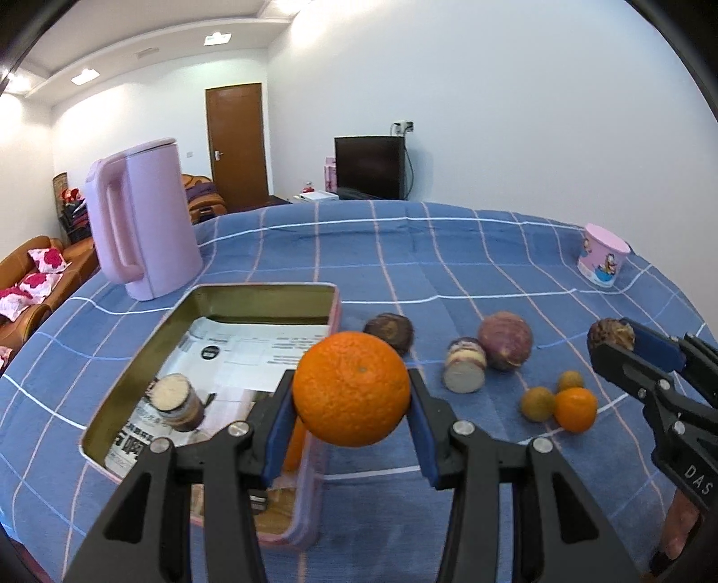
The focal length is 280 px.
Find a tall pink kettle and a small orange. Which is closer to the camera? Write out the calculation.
Tall pink kettle: at (146, 243), depth ≈ 27.9 cm
Small orange: at (350, 387), depth ≈ 8.8 cm
Comparison: 8.8 < 27.9
Closer: small orange
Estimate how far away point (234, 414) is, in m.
0.176
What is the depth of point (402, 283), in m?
0.329
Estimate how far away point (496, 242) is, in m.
0.404
